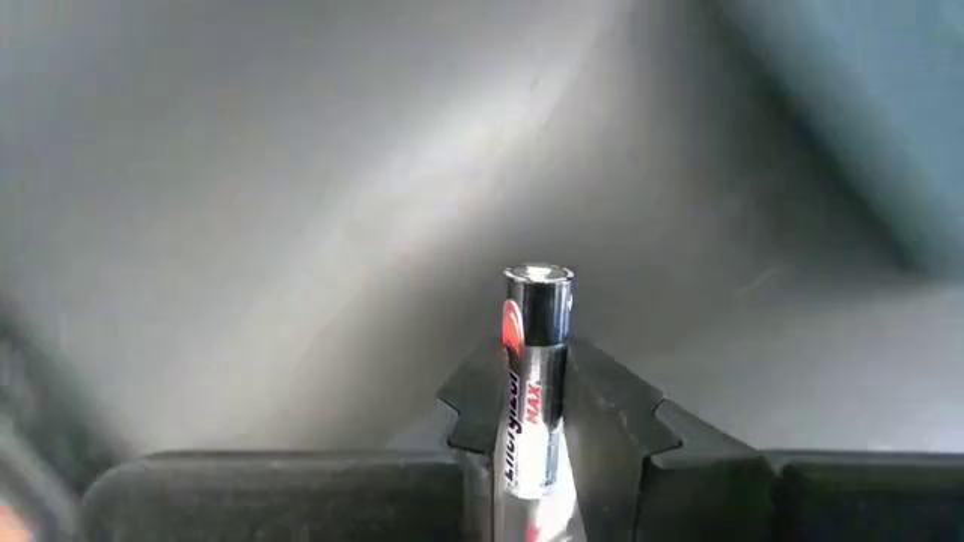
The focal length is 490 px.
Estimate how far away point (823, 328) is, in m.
0.175
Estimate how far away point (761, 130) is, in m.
0.170
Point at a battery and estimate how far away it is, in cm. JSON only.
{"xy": [536, 307], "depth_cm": 9.4}
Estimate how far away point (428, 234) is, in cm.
17.2
